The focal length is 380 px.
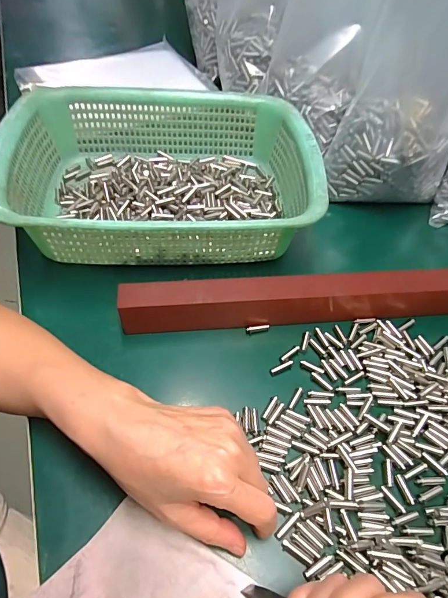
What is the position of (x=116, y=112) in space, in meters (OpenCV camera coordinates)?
(-0.119, -0.204, 0.458)

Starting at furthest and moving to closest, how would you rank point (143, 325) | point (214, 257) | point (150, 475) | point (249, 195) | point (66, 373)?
point (249, 195) > point (214, 257) > point (143, 325) > point (66, 373) > point (150, 475)

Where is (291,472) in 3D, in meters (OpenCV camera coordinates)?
(0.048, 0.124, 0.257)

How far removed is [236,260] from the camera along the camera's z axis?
38.2 cm

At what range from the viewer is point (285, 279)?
33.1cm

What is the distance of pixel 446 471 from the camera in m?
0.26

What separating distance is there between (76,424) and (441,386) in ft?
0.92

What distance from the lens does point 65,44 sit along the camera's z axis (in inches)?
29.05

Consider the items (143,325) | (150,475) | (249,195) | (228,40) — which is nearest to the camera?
(150,475)

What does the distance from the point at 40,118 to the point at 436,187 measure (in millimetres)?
445

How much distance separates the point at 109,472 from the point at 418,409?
23.6cm

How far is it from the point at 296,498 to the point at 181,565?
0.281 ft

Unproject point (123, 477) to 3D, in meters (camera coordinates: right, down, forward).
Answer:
(-0.058, 0.104, 0.211)

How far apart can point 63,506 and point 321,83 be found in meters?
0.52

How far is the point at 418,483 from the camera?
0.832 feet

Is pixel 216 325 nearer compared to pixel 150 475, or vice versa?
pixel 150 475

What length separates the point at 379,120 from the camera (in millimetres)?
420

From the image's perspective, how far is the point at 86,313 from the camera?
346 millimetres

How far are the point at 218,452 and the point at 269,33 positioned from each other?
572 millimetres

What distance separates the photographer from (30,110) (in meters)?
0.41

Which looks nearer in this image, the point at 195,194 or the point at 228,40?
the point at 195,194

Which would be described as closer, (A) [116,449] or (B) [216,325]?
(A) [116,449]

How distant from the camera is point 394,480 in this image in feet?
0.83
